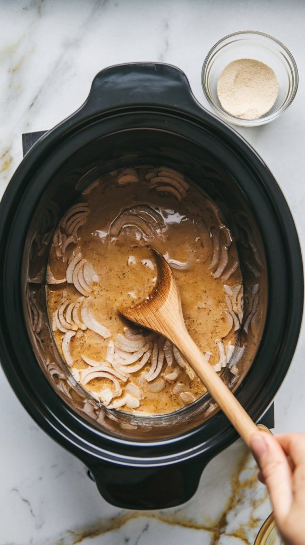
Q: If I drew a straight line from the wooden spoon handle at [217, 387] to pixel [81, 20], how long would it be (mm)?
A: 390 mm
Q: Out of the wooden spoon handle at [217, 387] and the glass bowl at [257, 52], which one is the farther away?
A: the glass bowl
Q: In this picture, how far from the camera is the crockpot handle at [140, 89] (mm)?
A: 599 mm
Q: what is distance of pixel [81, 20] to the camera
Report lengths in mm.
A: 722 mm
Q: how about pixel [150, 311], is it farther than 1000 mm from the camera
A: no
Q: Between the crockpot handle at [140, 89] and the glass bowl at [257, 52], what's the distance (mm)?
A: 198 mm
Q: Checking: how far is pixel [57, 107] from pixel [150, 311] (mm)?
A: 227 mm
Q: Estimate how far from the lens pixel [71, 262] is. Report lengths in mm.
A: 698 mm
